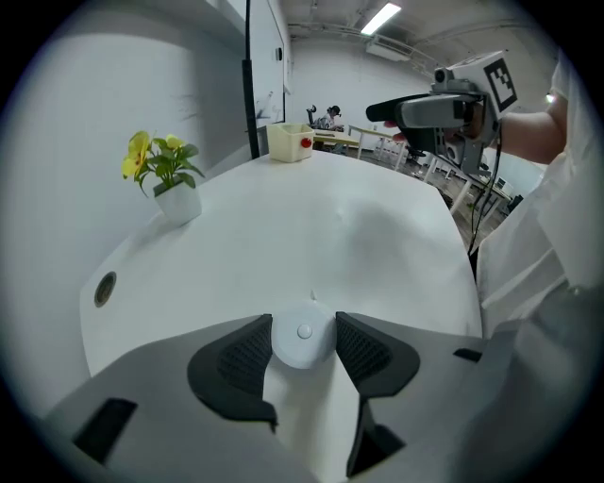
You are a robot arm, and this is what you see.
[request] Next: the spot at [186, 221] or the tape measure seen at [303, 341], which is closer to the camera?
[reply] the tape measure seen at [303, 341]
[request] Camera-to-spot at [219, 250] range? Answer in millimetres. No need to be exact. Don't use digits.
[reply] one hundred seventy-seven millimetres
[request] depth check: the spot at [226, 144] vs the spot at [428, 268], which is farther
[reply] the spot at [226, 144]
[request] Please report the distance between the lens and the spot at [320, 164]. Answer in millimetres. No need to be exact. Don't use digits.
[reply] three hundred eighty-nine millimetres
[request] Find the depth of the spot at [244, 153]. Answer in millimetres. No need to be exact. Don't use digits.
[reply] one thousand one hundred forty-seven millimetres
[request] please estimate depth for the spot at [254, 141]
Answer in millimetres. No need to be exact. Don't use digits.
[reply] five hundred fifty-four millimetres
